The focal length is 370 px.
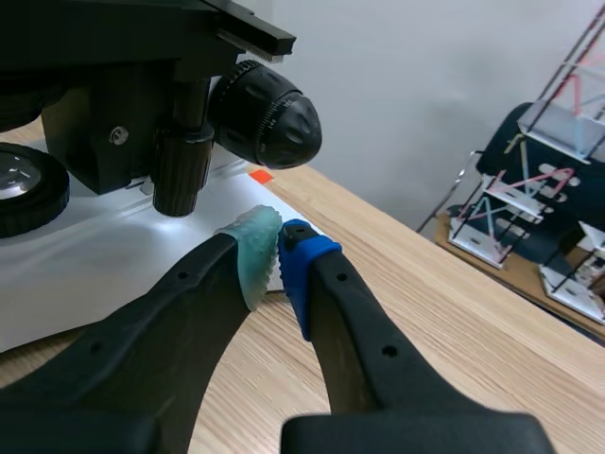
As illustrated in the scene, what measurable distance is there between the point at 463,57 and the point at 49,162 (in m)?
1.136

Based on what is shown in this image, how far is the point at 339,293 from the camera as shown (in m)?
0.081

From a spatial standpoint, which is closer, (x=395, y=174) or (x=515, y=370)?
(x=515, y=370)

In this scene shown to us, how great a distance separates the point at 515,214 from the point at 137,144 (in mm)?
1090

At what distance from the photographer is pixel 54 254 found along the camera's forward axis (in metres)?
0.175

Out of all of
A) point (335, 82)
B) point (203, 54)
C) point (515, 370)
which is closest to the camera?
point (203, 54)

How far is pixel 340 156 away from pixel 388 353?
1.285 metres

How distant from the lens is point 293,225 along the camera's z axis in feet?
0.375

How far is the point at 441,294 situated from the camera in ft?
1.171

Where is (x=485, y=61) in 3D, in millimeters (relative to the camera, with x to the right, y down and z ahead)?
(506, -467, 1047)

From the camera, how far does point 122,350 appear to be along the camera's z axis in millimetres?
63

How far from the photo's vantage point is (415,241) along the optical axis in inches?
16.42

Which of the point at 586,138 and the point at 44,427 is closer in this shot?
the point at 44,427

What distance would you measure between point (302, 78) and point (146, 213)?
3.690 feet

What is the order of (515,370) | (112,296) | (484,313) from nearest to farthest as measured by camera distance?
(112,296) → (515,370) → (484,313)

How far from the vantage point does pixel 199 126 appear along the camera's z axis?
0.170m

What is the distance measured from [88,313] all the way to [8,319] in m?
0.035

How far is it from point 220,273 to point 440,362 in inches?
9.85

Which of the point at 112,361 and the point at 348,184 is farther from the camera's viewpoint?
the point at 348,184

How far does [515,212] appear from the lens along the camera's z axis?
1045 mm

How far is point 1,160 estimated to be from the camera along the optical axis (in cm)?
17.6

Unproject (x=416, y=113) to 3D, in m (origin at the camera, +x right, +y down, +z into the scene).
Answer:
(0.344, -0.357, 1.176)

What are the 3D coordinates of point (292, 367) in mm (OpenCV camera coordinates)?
(-11, 94, 244)
